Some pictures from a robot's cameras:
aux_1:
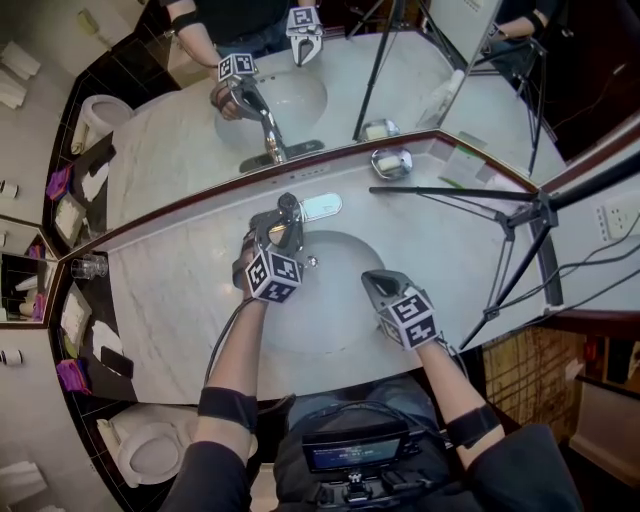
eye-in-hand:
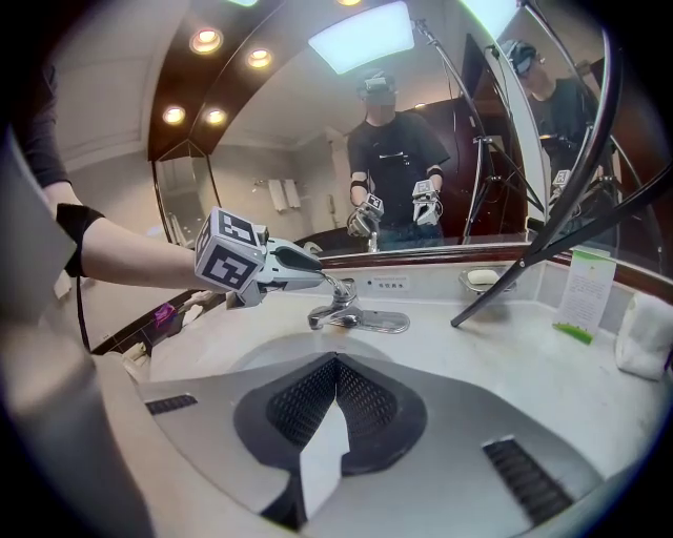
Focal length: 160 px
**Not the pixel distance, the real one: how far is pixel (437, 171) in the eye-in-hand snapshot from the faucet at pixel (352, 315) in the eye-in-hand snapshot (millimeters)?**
It comes to 828 millimetres.

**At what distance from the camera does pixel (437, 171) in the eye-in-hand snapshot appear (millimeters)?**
Roughly 648 millimetres.

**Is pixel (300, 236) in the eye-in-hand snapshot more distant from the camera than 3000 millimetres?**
no

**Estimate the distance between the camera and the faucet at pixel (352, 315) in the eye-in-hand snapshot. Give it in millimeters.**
Around 348 millimetres.

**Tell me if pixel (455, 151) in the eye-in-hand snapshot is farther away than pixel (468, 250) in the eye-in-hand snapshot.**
yes

